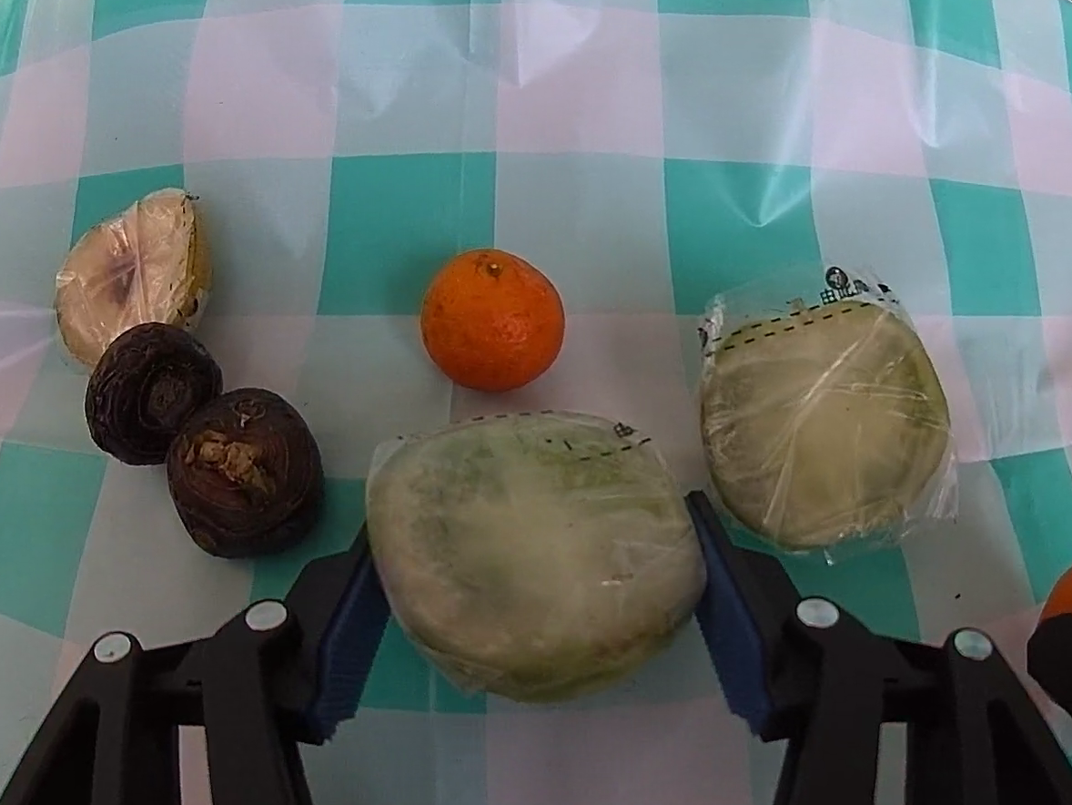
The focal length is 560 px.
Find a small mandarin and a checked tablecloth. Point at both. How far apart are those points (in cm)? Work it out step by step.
Small mandarin: at (492, 333), depth ≈ 13.9 cm
Checked tablecloth: at (547, 96), depth ≈ 17.9 cm
Offset in the image plane ≈ 8.6 cm
Depth offset = 17.9 - 13.9 = 4.0 cm
Straight-line distance = sqrt(offset in the image plane^2 + depth offset^2) = sqrt(8.6^2 + 4.0^2) = 9.5 cm
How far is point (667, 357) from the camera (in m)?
0.167
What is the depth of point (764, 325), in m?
0.125
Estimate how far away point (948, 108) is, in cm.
17.2
